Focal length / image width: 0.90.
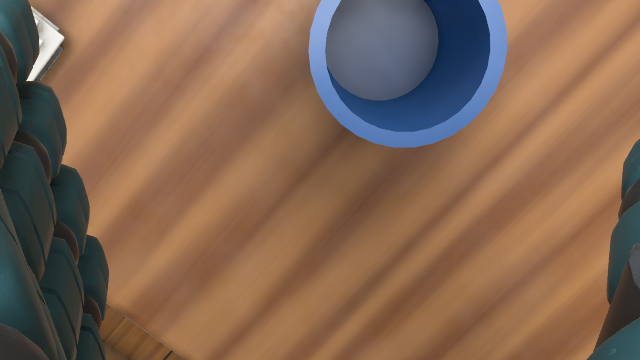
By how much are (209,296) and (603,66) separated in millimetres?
341

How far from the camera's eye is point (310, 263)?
0.451 metres

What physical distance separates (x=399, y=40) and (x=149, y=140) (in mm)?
194

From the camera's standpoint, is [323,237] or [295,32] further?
[323,237]

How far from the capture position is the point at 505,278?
0.456 m

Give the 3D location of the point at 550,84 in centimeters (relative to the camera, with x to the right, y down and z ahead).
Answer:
(16.6, -6.9, 41.6)

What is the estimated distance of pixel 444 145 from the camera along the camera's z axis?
427 mm

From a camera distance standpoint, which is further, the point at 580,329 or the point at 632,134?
the point at 580,329

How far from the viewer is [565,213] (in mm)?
442

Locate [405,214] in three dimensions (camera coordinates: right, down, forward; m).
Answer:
(0.065, 0.026, 0.441)

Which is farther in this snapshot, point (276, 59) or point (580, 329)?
point (580, 329)

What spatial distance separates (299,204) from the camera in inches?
17.27

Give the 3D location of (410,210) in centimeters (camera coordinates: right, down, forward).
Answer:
(6.9, 2.3, 44.0)

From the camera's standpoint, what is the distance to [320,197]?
0.437 m

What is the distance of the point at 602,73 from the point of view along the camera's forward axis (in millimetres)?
414

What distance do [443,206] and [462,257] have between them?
0.045m

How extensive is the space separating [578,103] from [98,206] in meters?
0.364

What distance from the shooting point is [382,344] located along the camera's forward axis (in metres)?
0.470

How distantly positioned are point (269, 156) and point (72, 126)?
14.5 centimetres

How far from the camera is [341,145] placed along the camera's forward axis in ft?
1.401

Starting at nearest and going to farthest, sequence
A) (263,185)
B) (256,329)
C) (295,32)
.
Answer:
(295,32)
(263,185)
(256,329)

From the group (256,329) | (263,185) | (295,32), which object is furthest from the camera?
(256,329)

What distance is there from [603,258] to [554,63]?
15.9 cm
